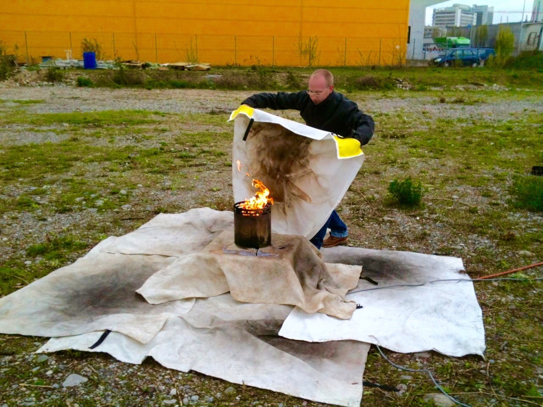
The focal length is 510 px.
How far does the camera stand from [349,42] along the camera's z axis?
31156mm

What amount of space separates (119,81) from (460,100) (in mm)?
12440

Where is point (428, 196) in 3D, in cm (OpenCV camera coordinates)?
(216, -10, 707)

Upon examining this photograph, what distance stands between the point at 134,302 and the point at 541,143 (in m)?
9.45

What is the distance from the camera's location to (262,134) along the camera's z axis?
15.7ft

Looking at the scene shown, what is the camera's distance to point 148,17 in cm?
2869

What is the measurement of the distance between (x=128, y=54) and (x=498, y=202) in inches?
1027

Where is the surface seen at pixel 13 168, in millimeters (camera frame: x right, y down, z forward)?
(-3973, -539, 7887)

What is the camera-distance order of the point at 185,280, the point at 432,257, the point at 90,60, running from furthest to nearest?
the point at 90,60 → the point at 432,257 → the point at 185,280

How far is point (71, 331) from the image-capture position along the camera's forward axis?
11.9 feet

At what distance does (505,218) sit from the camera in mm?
6191

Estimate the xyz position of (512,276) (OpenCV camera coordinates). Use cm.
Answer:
(220, 66, 466)

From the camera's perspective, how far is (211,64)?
2972 cm

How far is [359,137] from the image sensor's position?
4367 mm

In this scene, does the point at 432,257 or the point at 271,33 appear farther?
the point at 271,33

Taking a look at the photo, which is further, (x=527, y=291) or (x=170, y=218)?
(x=170, y=218)

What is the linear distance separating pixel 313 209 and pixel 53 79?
59.3 ft

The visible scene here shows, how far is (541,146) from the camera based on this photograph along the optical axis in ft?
33.5

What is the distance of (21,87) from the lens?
1831 cm

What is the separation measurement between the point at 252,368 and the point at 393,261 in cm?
213

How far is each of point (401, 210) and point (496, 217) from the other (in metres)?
1.13

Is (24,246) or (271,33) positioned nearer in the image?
(24,246)

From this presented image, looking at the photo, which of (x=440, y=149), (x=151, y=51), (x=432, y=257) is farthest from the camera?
(x=151, y=51)
